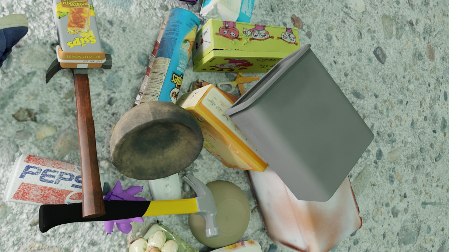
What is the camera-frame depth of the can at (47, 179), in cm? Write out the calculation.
Edges: (6, 183), (82, 192)
True size parallel to the image plane ≈ 12.7 cm
Size in the image = √((82 − 6)² + (192 − 183)²) = 77 px
Focal length ≈ 320 px
Depth = focal length × true size / size in the image = 320 × 12.7 / 77 = 52.8 cm
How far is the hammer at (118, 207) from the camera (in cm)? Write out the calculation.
Edges: (40, 206), (216, 211)
True size parallel to the image plane ≈ 31.1 cm
Size in the image = √((216 − 40)² + (211 − 206)²) = 176 px
Depth = focal length × true size / size in the image = 320 × 31.1 / 176 = 56.5 cm
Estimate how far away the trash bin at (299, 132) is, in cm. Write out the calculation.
Edges: (260, 79), (345, 178)
True size parallel to the image plane ≈ 24.3 cm
Size in the image = √((345 − 260)² + (178 − 79)²) = 130 px
Depth = focal length × true size / size in the image = 320 × 24.3 / 130 = 59.8 cm
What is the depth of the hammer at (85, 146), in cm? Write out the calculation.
Edges: (105, 54), (98, 217)
True size parallel to the image plane ≈ 27.3 cm
Size in the image = √((105 − 98)² + (217 − 54)²) = 163 px
Depth = focal length × true size / size in the image = 320 × 27.3 / 163 = 53.6 cm
